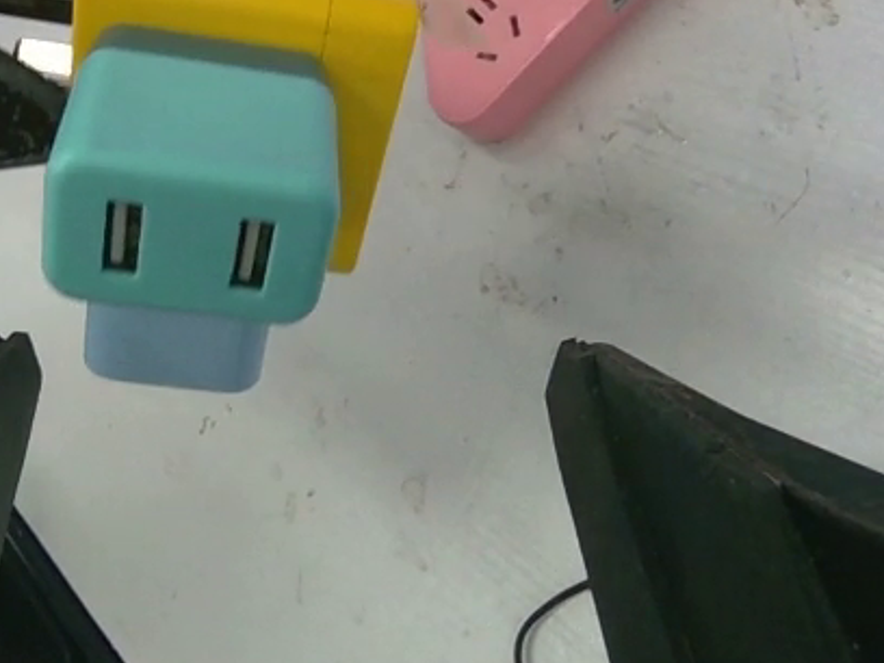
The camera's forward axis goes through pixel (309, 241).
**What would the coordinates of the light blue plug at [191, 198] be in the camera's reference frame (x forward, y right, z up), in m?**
(0.124, -0.015, 0.006)

